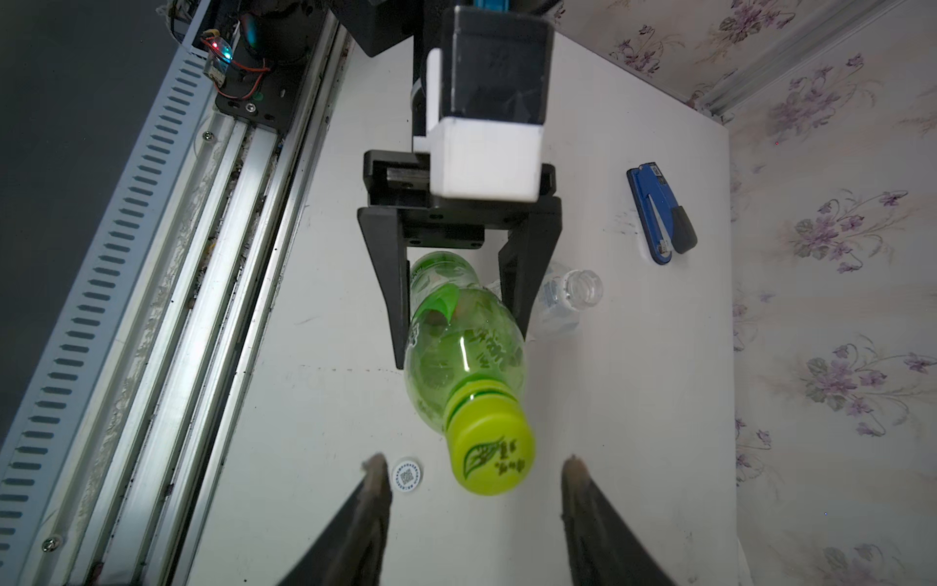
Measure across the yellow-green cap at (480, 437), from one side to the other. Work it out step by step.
Real size ≈ 2.6 cm
Edge pixels: (448, 444), (529, 428)
Size in pixels = √((529 - 448)² + (444 - 428)²) = 83 px
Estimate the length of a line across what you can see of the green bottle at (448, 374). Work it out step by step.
Real size ≈ 5.5 cm
Edge pixels: (405, 379), (525, 366)
Size in pixels = √((525 - 405)² + (379 - 366)²) = 121 px
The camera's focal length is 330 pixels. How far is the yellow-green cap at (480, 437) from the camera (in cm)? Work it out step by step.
Distance from the camera = focal length · real size / size in pixels = 330 · 2.6 / 83 = 10.3 cm
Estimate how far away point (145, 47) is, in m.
0.341
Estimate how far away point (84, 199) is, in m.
0.306
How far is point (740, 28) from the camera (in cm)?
58.8
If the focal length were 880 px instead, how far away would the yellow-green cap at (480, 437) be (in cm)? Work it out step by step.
Distance from the camera = focal length · real size / size in pixels = 880 · 2.6 / 83 = 27.6 cm
